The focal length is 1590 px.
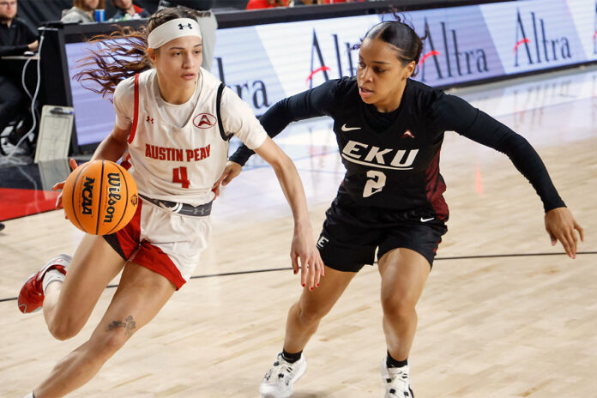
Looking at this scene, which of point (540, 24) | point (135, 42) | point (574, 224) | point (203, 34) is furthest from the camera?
point (540, 24)

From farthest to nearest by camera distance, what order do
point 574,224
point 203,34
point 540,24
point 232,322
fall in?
point 540,24, point 203,34, point 232,322, point 574,224

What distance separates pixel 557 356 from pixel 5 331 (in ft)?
9.85

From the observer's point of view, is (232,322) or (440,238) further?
(232,322)

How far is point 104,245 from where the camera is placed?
627 centimetres

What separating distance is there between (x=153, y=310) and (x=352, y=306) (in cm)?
310

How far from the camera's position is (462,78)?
1037 inches

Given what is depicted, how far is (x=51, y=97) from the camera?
17.5 metres

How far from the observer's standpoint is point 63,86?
17.1 meters

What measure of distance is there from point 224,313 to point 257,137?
2894 mm

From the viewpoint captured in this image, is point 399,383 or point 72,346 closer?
point 399,383

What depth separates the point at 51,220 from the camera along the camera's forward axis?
13154 millimetres

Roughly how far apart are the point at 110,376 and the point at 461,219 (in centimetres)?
564

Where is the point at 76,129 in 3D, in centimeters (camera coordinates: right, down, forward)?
(-244, -76, 1749)

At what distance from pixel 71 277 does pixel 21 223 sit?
6933 mm

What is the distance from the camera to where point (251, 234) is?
12145 millimetres

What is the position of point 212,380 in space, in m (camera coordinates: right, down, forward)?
(-0.39, 0.83, 7.23)

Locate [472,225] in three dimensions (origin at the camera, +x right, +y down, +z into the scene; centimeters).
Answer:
(134, 20, 1221)

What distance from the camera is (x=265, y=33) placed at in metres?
21.1

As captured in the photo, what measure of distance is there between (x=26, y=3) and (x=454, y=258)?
15.8 meters

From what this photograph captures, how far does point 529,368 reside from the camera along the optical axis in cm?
724

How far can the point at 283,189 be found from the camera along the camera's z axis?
6245 millimetres

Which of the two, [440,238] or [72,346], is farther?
[72,346]
